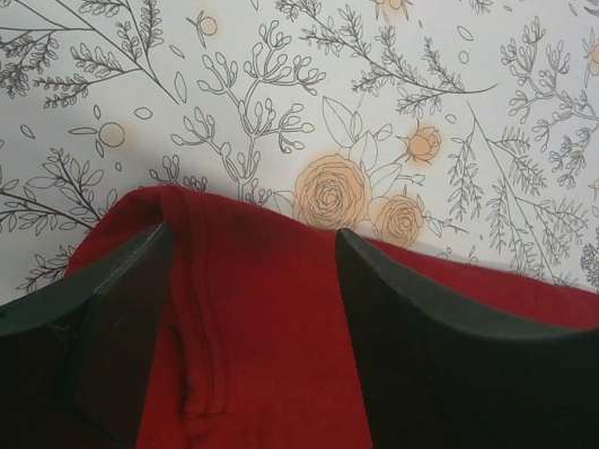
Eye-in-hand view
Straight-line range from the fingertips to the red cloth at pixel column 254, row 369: 7 cm.
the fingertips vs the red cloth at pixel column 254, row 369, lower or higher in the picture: Higher.
